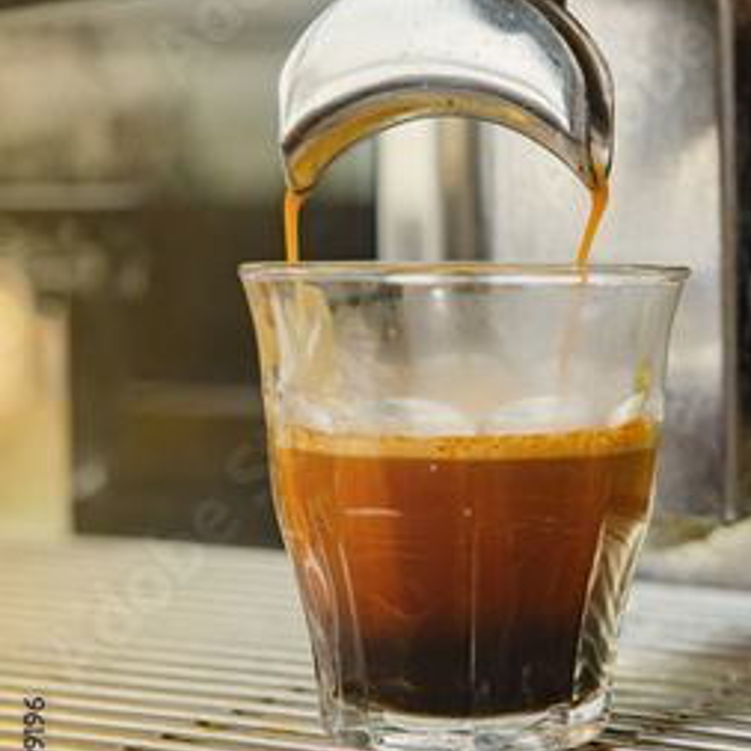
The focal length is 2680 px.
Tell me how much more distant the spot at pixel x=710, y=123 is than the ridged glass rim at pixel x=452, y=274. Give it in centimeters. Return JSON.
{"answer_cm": 7.4}
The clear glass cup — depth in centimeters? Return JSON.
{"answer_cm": 37.3}
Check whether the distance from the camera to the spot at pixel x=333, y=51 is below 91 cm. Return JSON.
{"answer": true}
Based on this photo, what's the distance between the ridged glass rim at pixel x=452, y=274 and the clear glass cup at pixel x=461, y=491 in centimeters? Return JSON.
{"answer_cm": 3.0}
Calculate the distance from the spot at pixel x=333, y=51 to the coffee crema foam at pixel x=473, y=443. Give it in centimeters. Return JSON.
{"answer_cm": 5.8}
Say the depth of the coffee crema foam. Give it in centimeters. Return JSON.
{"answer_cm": 37.3}
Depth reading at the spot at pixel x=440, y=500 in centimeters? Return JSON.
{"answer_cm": 37.4}
